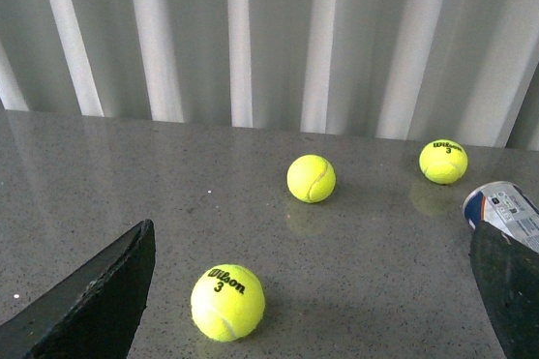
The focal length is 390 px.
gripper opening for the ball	67 mm
